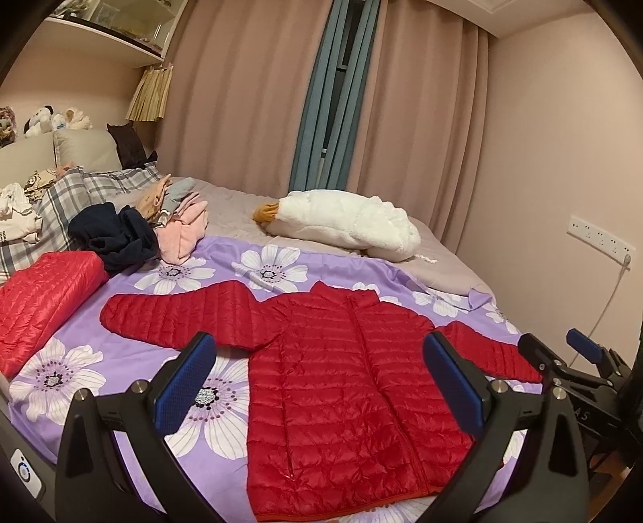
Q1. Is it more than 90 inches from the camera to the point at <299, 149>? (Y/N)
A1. N

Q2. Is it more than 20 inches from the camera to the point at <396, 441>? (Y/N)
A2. N

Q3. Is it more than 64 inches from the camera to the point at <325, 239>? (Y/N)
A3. N

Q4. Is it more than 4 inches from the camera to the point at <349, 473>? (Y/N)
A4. Y

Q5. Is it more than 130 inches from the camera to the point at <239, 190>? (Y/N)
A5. N

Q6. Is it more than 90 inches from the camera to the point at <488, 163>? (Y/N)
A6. N

